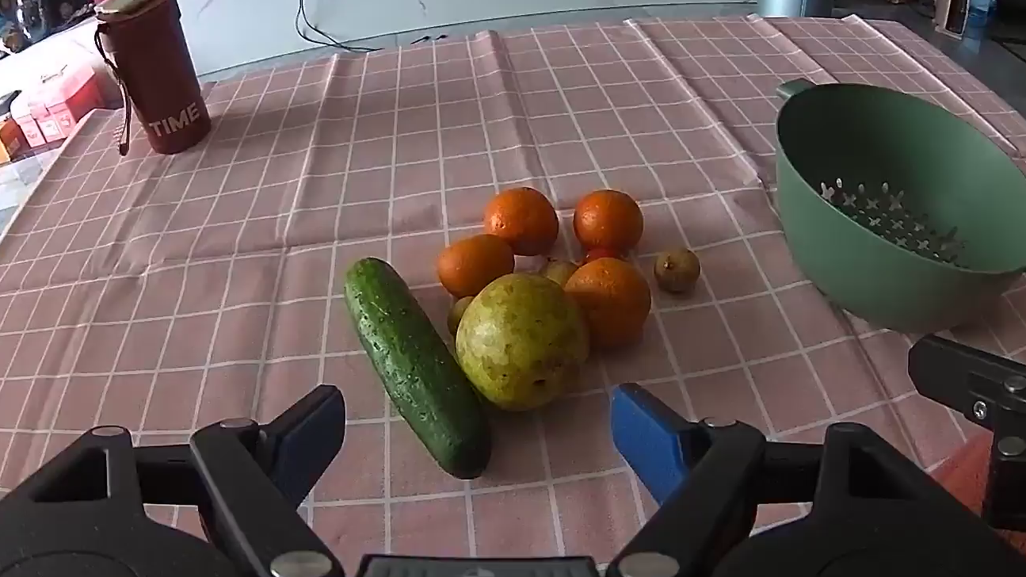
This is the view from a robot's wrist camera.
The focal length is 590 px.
> To correct an aim that landed on the small brownish fruit @ <678, 270> when the maroon tumbler @ <162, 74> was the target, which way in the image should it move, right or left?
Left.
> Looking through the back of a transparency of this image, is the small brownish fruit @ <678, 270> on the right or left of the maroon tumbler @ <162, 74>?
Left.
> If the camera had to dodge the pink checked cloth @ <316, 138>, which way should it dodge, left or right?
Right.
